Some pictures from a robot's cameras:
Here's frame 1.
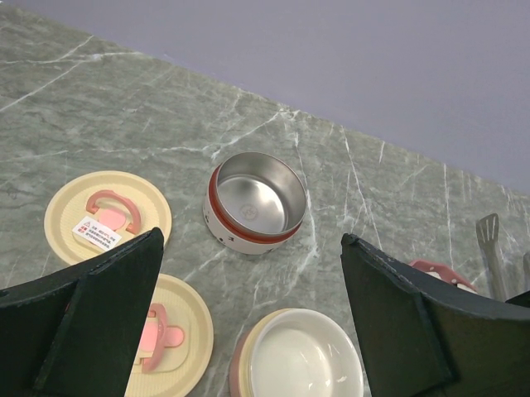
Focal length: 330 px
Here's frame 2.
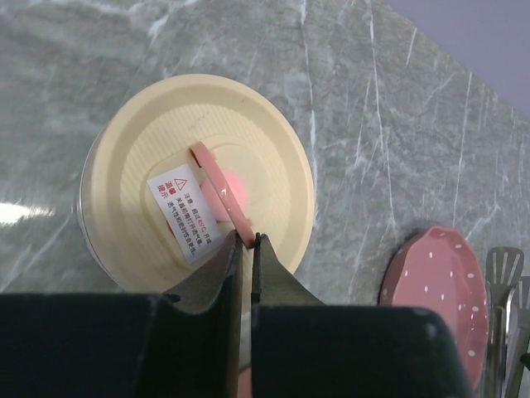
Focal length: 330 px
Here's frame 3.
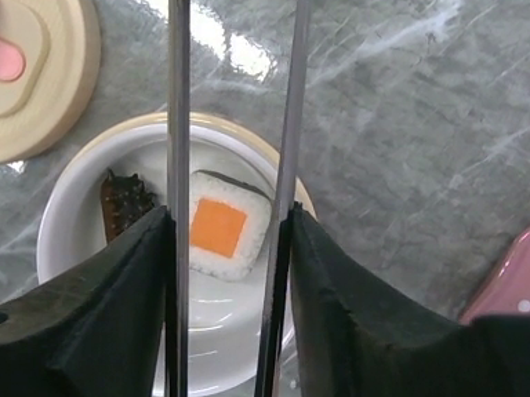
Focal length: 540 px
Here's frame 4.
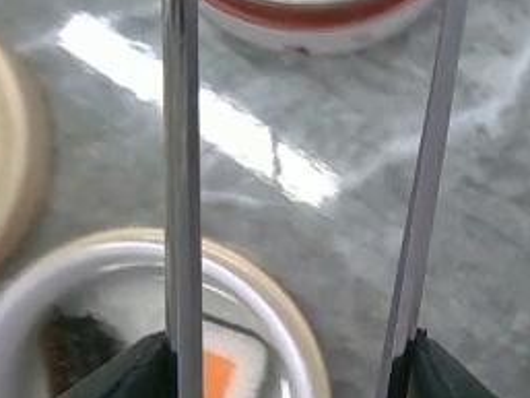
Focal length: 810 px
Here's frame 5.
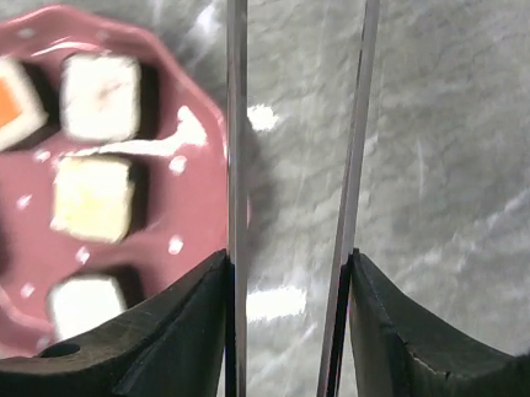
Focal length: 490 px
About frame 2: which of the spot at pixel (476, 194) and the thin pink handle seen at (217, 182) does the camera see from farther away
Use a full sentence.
Given the spot at pixel (476, 194) and the thin pink handle seen at (217, 182), the farther one from the lens is the spot at pixel (476, 194).
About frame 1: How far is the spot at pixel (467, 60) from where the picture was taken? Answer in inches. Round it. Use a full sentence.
The spot at pixel (467, 60) appears at a camera distance of 19 in.
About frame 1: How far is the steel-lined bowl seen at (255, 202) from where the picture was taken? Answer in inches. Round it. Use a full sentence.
Seen from the camera, the steel-lined bowl seen at (255, 202) lies at a depth of 16 in.
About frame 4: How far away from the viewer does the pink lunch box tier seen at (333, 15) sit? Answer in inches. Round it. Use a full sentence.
The photo places the pink lunch box tier seen at (333, 15) at a depth of 10 in.
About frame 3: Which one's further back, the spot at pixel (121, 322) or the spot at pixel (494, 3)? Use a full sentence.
Between the spot at pixel (494, 3) and the spot at pixel (121, 322), the one that lies farther from the camera is the spot at pixel (494, 3).
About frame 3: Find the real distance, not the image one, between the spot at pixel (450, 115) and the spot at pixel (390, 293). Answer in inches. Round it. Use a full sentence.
The estimated distance from the spot at pixel (390, 293) to the spot at pixel (450, 115) is 7 in.
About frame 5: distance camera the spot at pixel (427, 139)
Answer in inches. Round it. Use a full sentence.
The distance from the camera to the spot at pixel (427, 139) is 9 in.
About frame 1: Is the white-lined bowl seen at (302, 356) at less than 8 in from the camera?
nope
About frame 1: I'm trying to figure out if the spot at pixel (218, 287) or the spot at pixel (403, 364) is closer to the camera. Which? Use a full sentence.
The spot at pixel (218, 287) and the spot at pixel (403, 364) differ in depth, and the closer of them is the spot at pixel (403, 364).
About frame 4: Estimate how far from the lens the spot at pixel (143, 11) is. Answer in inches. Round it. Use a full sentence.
The camera sees the spot at pixel (143, 11) at a depth of 12 in.
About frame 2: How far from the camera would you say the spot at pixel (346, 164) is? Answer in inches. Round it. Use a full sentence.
Measured from the camera, the spot at pixel (346, 164) is 12 in away.
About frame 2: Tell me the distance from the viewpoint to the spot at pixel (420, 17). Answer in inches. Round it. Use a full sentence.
Looking through the camera, the spot at pixel (420, 17) is about 15 in away.
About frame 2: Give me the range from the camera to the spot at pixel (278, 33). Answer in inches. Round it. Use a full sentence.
Measured from the camera, the spot at pixel (278, 33) is 11 in away.
